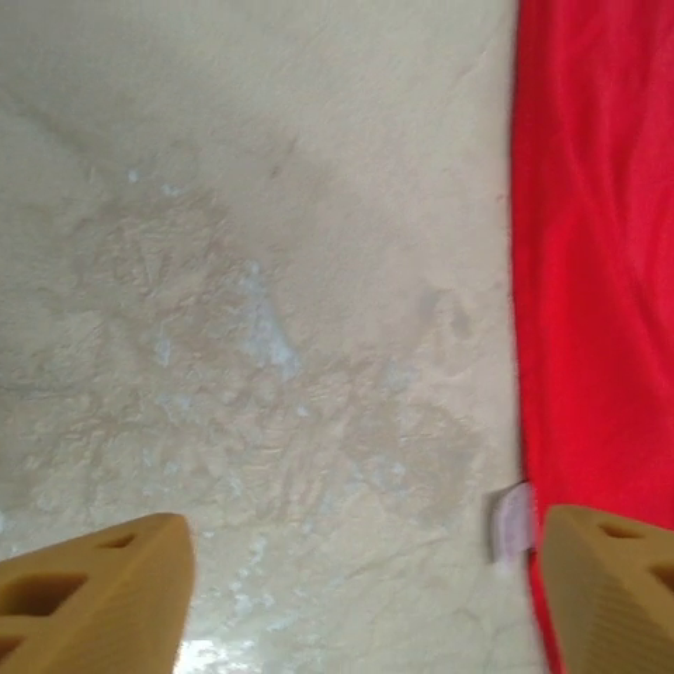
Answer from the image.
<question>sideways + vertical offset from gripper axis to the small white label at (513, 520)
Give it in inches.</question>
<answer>Right 2.6 inches / down 4.0 inches.</answer>
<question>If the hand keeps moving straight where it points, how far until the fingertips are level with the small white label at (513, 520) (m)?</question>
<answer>0.106 metres.</answer>
